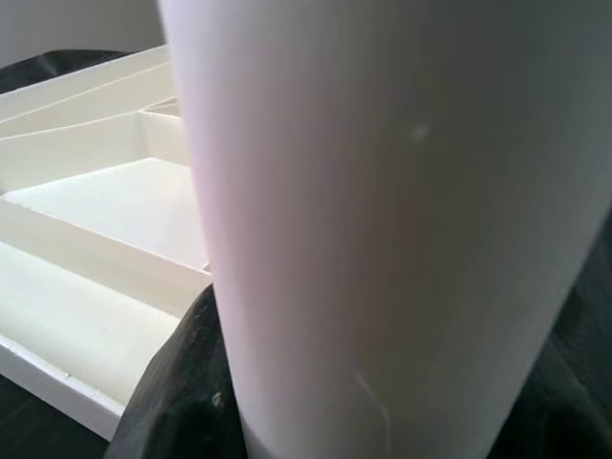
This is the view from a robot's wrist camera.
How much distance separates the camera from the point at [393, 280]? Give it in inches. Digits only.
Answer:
1.9
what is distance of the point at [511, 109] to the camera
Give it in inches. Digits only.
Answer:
1.6
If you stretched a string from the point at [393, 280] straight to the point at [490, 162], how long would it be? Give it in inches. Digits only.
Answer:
0.7
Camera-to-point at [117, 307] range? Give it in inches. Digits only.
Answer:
6.6
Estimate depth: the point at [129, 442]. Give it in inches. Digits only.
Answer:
2.1
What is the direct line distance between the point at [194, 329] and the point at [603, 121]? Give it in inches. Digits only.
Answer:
2.4
